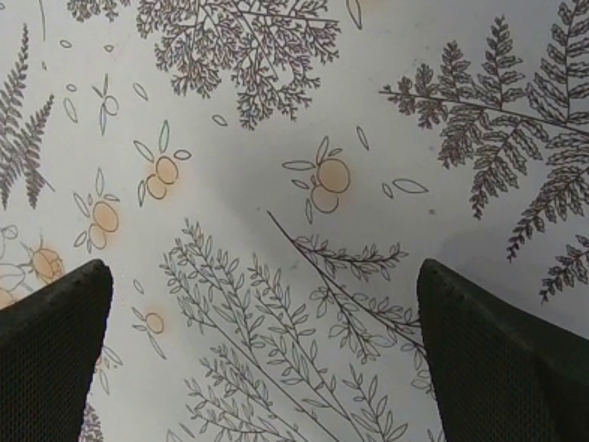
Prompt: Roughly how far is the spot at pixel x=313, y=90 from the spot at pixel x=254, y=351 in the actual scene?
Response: 8.8 centimeters

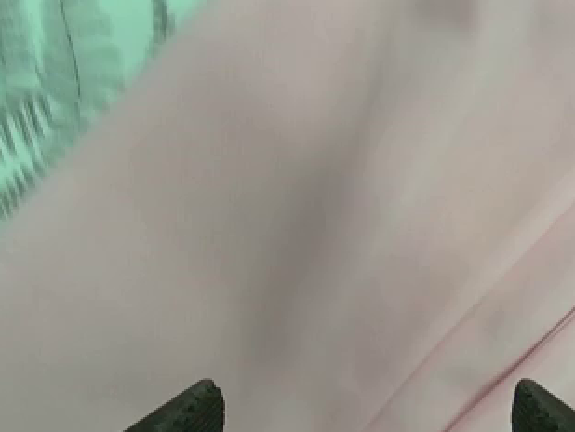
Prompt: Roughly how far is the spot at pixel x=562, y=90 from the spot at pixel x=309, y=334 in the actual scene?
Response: 11.4 centimeters

